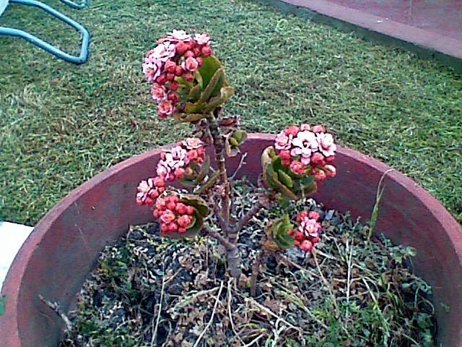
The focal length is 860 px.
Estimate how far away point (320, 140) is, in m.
0.75
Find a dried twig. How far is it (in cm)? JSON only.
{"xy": [58, 312], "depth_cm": 87.9}
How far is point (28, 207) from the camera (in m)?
1.21
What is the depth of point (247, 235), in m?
0.99
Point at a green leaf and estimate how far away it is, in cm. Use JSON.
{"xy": [208, 69], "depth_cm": 75.6}
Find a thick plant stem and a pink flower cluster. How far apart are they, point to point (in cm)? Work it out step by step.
Thick plant stem: at (225, 199), depth ~ 86.2 cm
Pink flower cluster: at (174, 66), depth ~ 72.7 cm
Offset in the image plane ~ 12.3 cm
Depth offset = 86.2 - 72.7 = 13.5 cm
Straight-line distance = sqrt(offset in the image plane**2 + depth offset**2) = sqrt(12.3**2 + 13.5**2) = 18.3 cm
